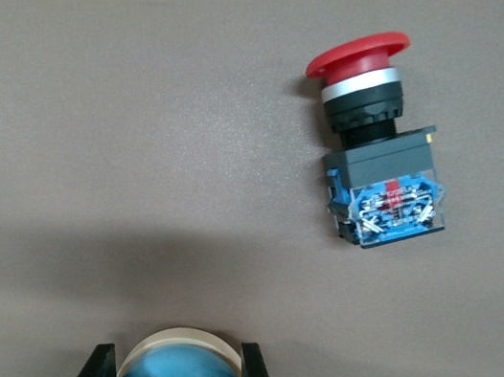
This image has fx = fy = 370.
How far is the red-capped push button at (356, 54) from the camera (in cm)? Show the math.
Actual size ≈ 1.2 cm
Edge pixels: (353, 41), (362, 73)
Apparent size = √((362 − 353)² + (73 − 41)²) = 33 px
Distance from the camera = focal length × actual size / apparent size = 370 × 1.2 / 33 = 13.5 cm
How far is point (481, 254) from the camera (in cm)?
16.8
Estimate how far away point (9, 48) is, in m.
0.168
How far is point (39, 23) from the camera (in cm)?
16.6
